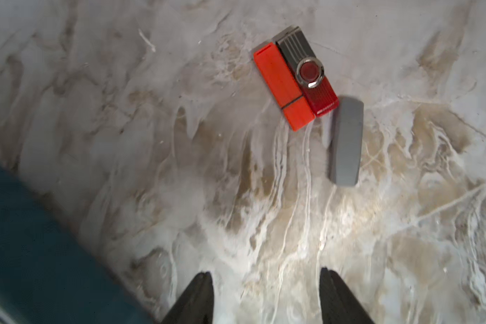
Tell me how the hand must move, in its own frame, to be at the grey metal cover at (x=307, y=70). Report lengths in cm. 2.5 cm right; 5.8 cm up; 9.6 cm forward.
